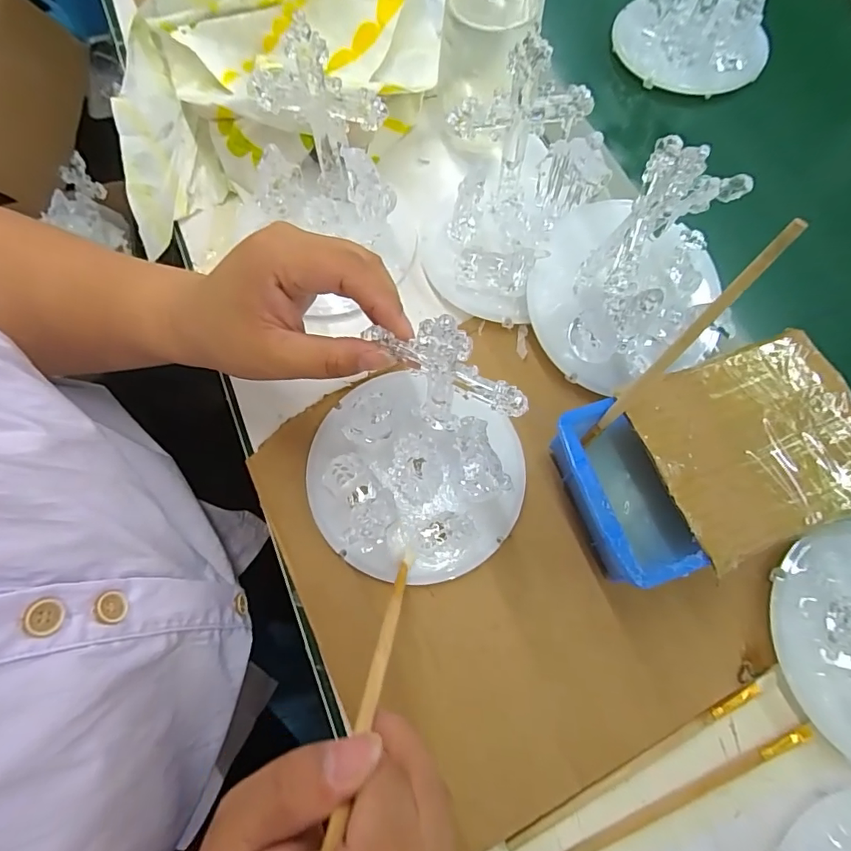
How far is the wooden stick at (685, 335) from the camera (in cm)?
23.4
